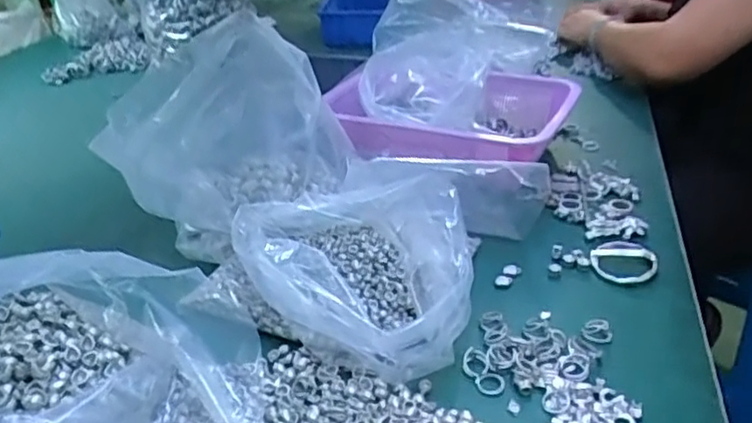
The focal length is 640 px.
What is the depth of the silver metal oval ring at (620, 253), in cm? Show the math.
Endpoints: (589, 262), (658, 262)
Physical size ≈ 6.5 cm
Size in pixels = 658 - 589 = 69 px
Depth = focal length × physical size / size in pixels = 640 × 6.5 / 69 = 60.3 cm
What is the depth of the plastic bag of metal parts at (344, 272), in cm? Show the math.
Endpoints: (179, 302), (470, 302)
Physical size ≈ 25.7 cm
Size in pixels = 470 - 179 = 291 px
Depth = focal length × physical size / size in pixels = 640 × 25.7 / 291 = 56.5 cm
